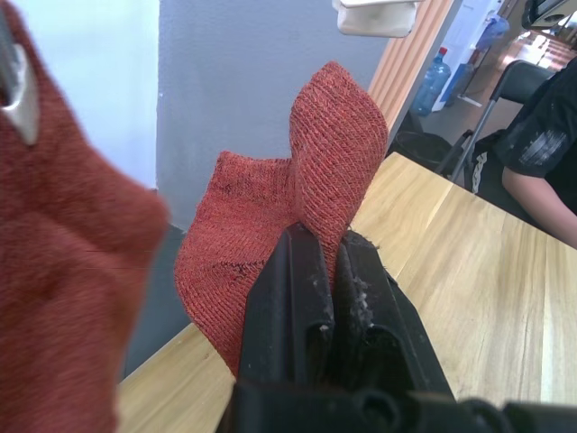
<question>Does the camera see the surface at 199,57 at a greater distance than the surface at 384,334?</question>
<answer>yes</answer>
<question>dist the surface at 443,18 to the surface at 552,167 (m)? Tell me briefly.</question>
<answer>They're about 0.615 m apart.</answer>
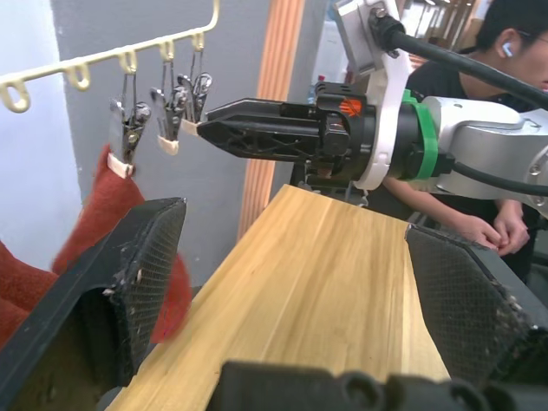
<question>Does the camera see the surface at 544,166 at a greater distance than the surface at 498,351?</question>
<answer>yes</answer>
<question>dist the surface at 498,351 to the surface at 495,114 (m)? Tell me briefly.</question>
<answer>They're about 0.172 m apart.</answer>
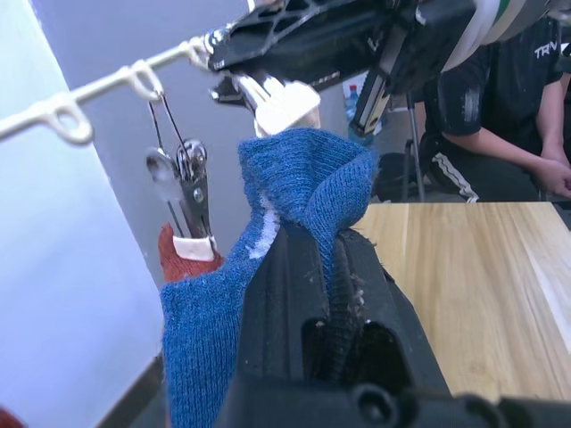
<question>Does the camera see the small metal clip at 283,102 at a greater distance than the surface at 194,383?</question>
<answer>yes</answer>
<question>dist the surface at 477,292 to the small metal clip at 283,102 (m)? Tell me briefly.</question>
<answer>They're about 0.331 m apart.</answer>
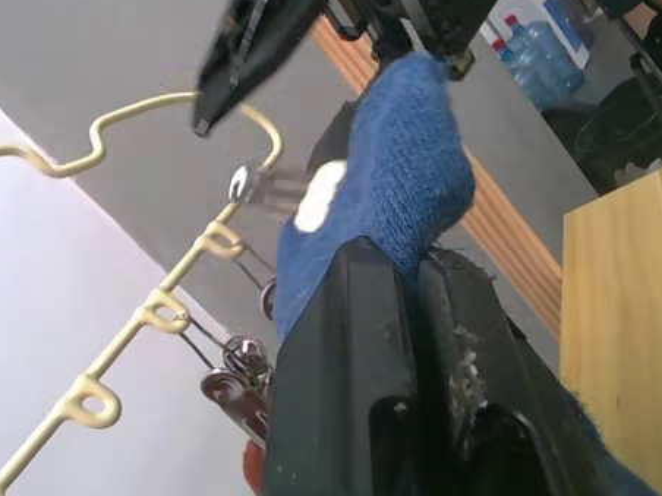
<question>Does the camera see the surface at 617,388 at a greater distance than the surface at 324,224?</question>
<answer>yes</answer>
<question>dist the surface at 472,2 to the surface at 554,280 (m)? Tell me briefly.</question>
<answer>They're about 0.365 m apart.</answer>
